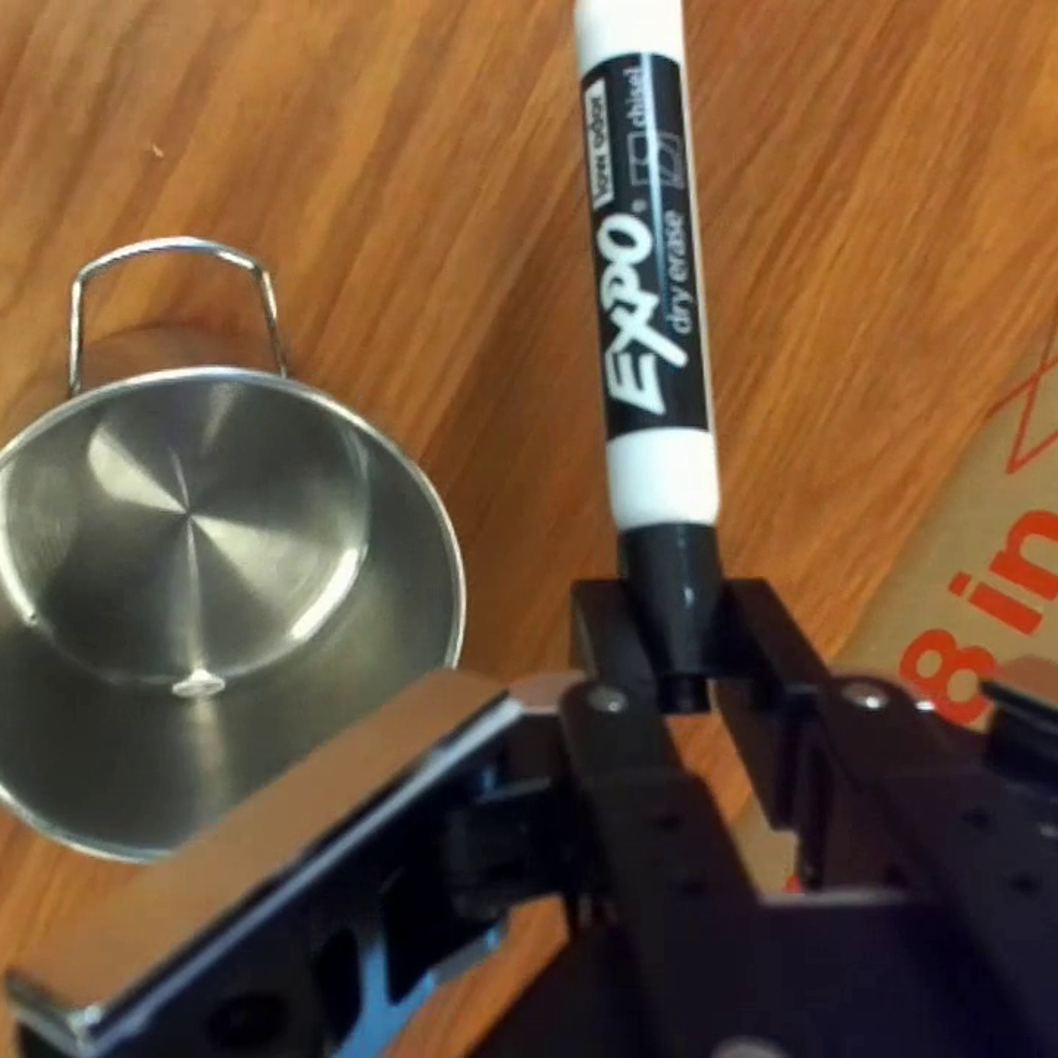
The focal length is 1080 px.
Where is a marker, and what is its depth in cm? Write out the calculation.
Location: (634, 78)
Opposite edges: (599, 348), (708, 340)
Span in the image = √((708 − 599)² + (348 − 340)²) = 109 px
Actual span ≈ 1.6 cm
Depth = focal length × actual span / span in the image = 1080 × 1.6 / 109 = 15.9 cm
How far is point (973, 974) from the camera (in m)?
0.08
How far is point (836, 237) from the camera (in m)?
0.29
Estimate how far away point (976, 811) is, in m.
0.10
